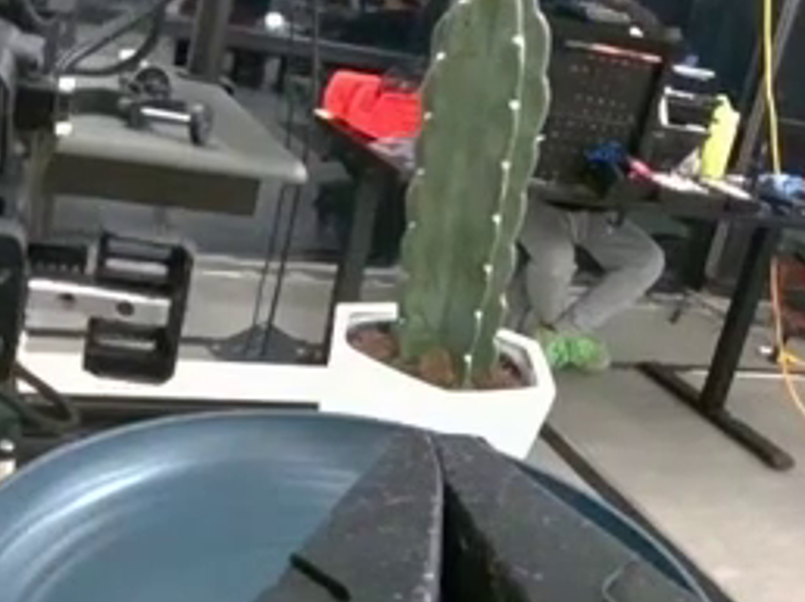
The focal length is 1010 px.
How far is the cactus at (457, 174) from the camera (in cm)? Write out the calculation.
Actual size ≈ 5.9 cm
Opposite edges: (417, 167), (524, 188)
Size in pixels = sqrt((524 - 417)^2 + (188 - 167)^2) = 109 px
Depth = focal length * actual size / size in pixels = 1010 * 5.9 / 109 = 54.7 cm
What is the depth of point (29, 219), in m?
0.368
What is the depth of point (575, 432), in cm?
298.7
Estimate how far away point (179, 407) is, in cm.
74.3
